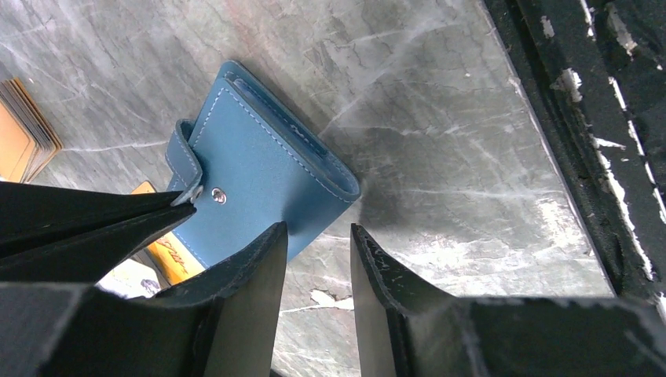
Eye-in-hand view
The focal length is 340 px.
Which is more close to camera, the surface at [47, 111] or the surface at [492, 120]? the surface at [492, 120]
The surface at [382, 243] or the surface at [519, 67], which one's closer? the surface at [519, 67]
Taking depth into account, what's the distance between the surface at [47, 111] and the surface at [382, 243]? 24.7 centimeters
farther from camera: the surface at [315, 39] or the surface at [85, 26]? the surface at [85, 26]
Give me the depth of the surface at [203, 22]. 14.5 centimeters
